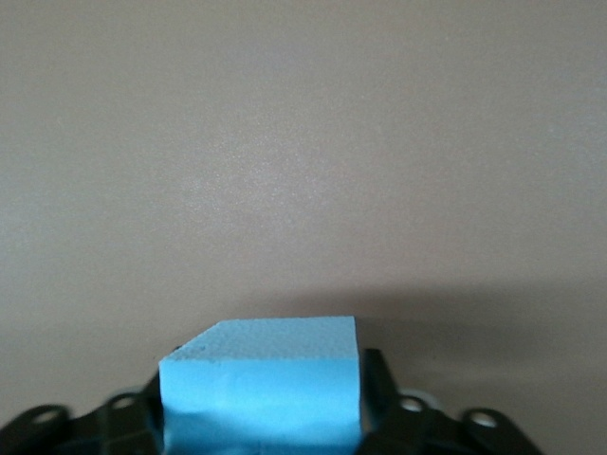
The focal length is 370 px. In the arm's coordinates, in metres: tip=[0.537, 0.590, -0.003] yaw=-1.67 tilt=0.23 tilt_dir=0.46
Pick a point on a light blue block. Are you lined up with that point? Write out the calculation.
Light blue block: at (256, 386)
Going straight down, the gripper lands at: (281, 362)
Offset right in the picture ≈ 0.006 m, after correcting for the viewing angle (in raw pixels, the point is left of the landing spot)
Offset up in the picture ≈ 0.012 m, after correcting for the viewing angle (in raw pixels, the point is below the landing spot)
Picture right, in the arm's axes = (cos(yaw), sin(yaw)) = (cos(-1.67), sin(-1.67)) = (-0.099, -0.995)
Picture up, in the arm's axes = (-sin(yaw), cos(yaw)) = (0.995, -0.099)
Move = offset right · picture right + offset up · picture up = 0.006 · (-0.099, -0.995) + 0.012 · (0.995, -0.099) = (0.011, -0.007) m
New position = tip + move = (0.537, 0.590) + (0.011, -0.007) = (0.548, 0.583) m
Length of the move = √(0.011² + (-0.007)²) = 0.013 m
Lined up (within 0.02 m)? 0.013 < 0.02, so yes
